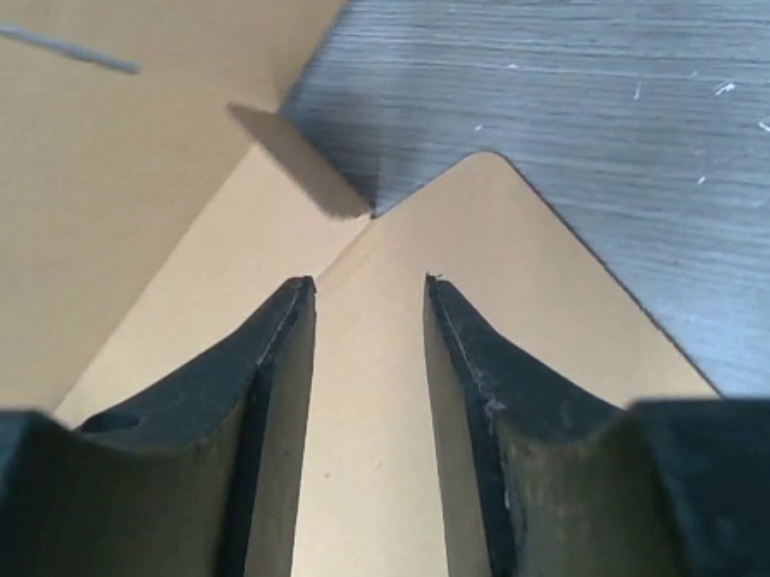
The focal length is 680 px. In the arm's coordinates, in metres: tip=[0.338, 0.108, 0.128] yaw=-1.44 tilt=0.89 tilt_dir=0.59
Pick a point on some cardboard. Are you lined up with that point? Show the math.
Cardboard: at (55, 224)
Spot straight below the gripper: (517, 227)
Offset right in the image ≈ -0.179 m
Offset up in the image ≈ -0.003 m
Image right, in the arm's axes = (cos(yaw), sin(yaw)) = (cos(-1.44), sin(-1.44)) = (0.130, -0.991)
Image up, in the arm's axes = (-sin(yaw), cos(yaw)) = (0.991, 0.130)
Move = offset right × image right + offset up × image up = -0.179 × (0.130, -0.991) + (-0.003) × (0.991, 0.130) = (-0.026, 0.177) m
New position = tip + move = (0.338, 0.108) + (-0.026, 0.177) = (0.312, 0.285) m
Length of the move = √((-0.026)² + 0.177²) = 0.179 m
Lined up (within 0.02 m)? 0.179 ≥ 0.02, so no
